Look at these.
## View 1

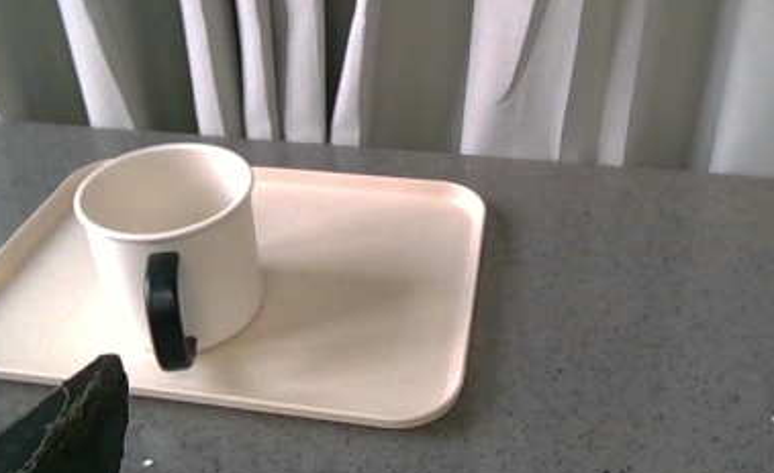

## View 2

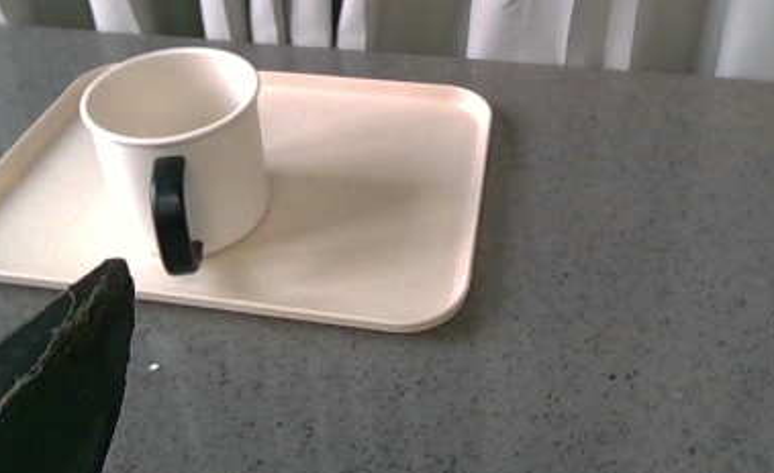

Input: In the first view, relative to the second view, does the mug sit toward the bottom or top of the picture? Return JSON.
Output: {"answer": "bottom"}
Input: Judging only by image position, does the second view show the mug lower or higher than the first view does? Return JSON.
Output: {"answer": "higher"}
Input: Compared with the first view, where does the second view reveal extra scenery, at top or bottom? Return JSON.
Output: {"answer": "bottom"}
